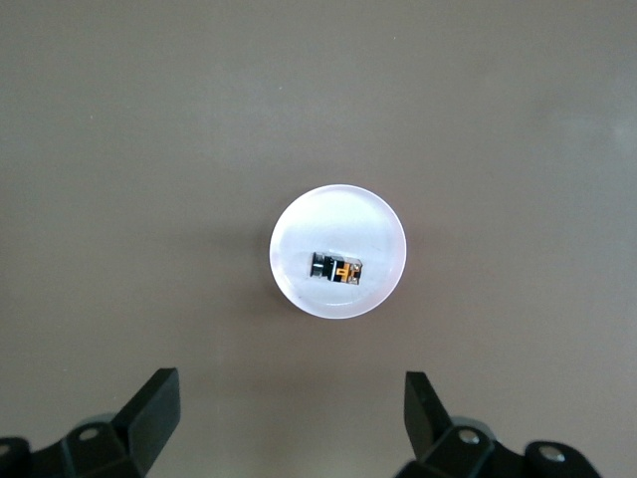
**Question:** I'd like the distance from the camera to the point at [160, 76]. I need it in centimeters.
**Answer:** 48.2 centimeters

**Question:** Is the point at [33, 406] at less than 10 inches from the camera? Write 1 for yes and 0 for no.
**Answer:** 0

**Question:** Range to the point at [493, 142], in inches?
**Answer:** 20.8 inches

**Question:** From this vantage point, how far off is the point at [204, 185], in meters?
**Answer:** 0.510 meters

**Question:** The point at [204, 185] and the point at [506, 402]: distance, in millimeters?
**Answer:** 560 millimeters

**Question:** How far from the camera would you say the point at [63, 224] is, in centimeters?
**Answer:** 50.5 centimeters

